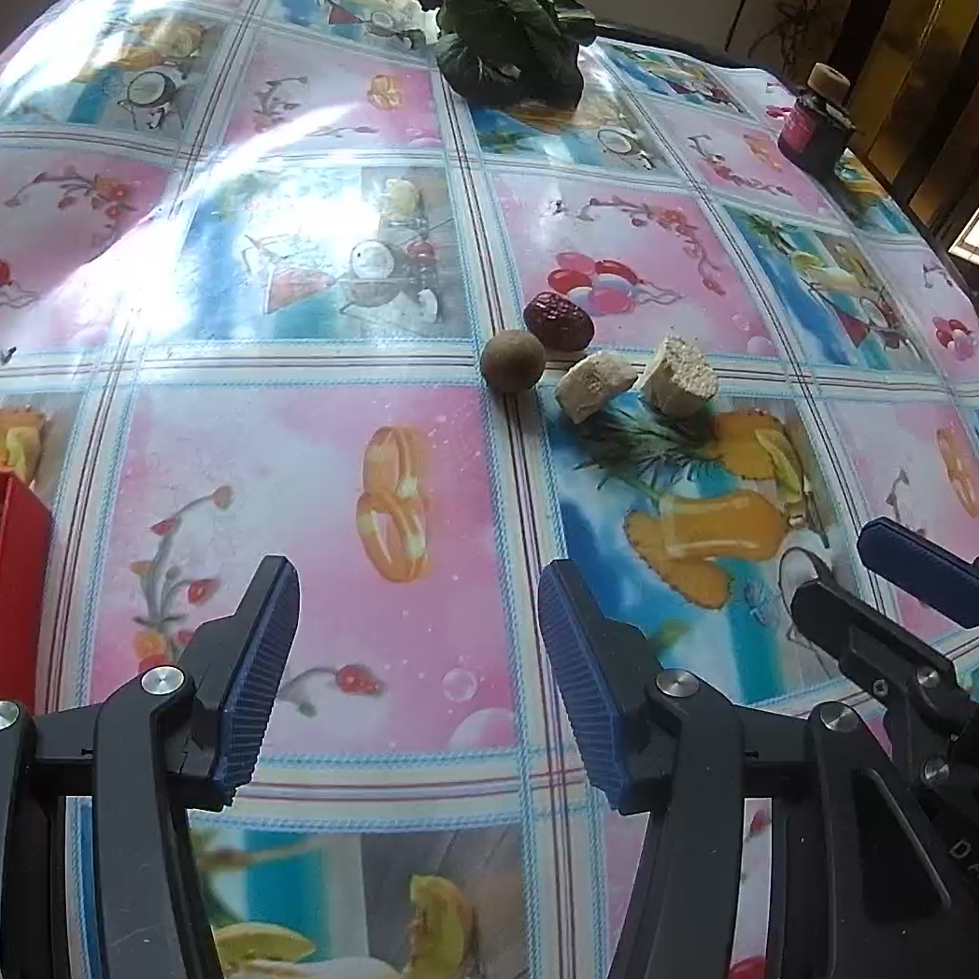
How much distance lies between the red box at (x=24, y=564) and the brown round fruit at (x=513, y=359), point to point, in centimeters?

17.5 centimeters

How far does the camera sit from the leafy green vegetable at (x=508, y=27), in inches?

Around 12.4 inches.

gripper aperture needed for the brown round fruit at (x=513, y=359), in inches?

0.9 inches, roughly.

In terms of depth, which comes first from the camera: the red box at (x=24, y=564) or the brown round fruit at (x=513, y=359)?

The red box sits closer.

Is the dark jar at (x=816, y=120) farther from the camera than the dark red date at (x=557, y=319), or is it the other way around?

The dark jar, it's more distant.

